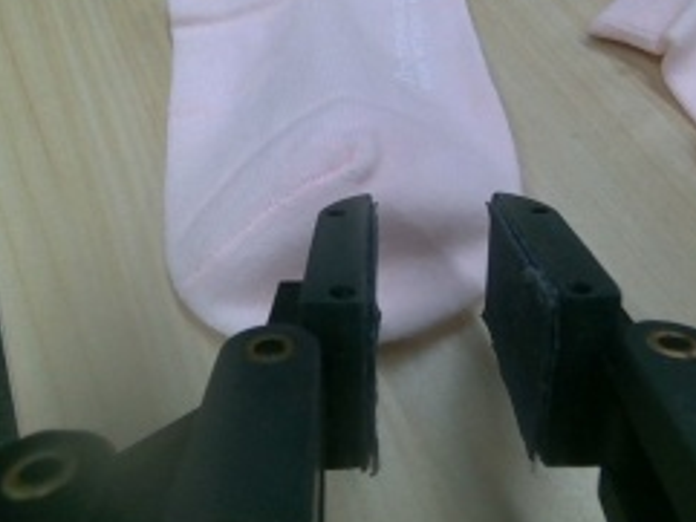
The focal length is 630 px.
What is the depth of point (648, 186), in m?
0.138
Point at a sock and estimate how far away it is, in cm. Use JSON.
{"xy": [333, 99], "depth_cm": 13.0}
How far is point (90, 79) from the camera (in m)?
0.159
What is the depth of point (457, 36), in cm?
16.3
